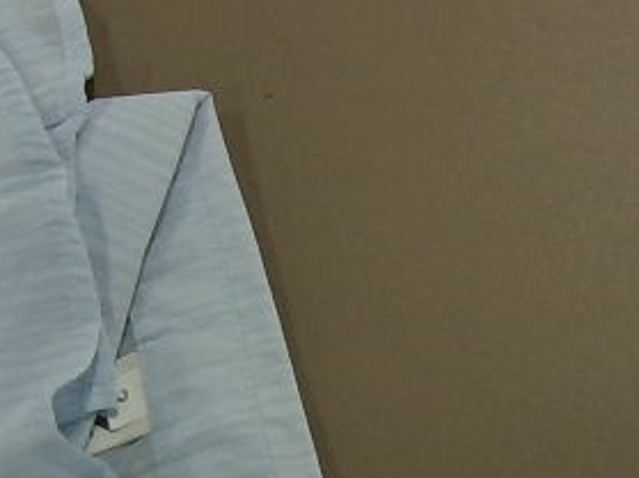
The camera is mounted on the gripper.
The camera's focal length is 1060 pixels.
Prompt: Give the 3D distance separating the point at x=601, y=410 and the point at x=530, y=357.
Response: 0.9 in.

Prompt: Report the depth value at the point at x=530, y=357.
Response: 10.9 in.

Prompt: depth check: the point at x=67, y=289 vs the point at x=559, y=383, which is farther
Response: The point at x=67, y=289.

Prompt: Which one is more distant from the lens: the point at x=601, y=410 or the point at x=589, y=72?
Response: The point at x=589, y=72.

